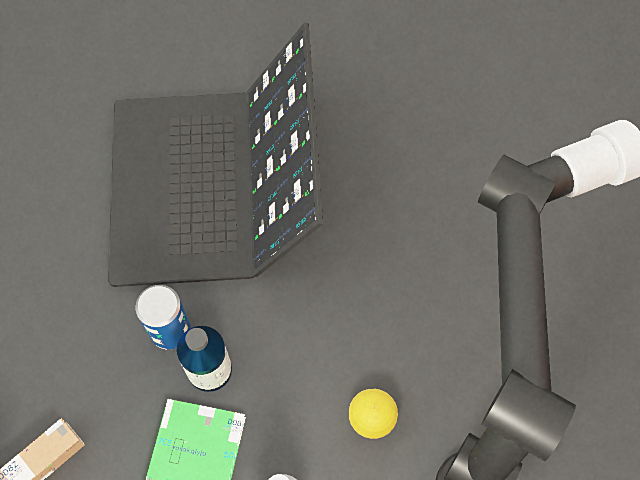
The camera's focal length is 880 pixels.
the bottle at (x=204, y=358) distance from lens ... 1.26 meters.
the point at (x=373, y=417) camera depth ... 1.29 meters.
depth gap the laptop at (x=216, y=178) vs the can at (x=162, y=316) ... 0.22 meters.
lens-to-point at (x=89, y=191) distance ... 1.51 meters.
